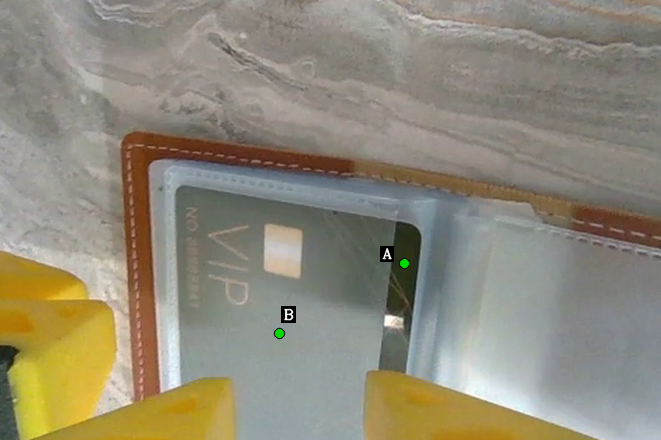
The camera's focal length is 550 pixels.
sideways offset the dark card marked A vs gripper right by 2.1 cm
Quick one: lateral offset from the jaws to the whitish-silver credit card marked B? left by 0.4 cm
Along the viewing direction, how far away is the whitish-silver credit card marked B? about 12.5 cm
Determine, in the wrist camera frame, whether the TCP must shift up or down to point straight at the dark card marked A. up
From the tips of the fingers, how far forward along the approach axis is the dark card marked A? about 2.2 cm
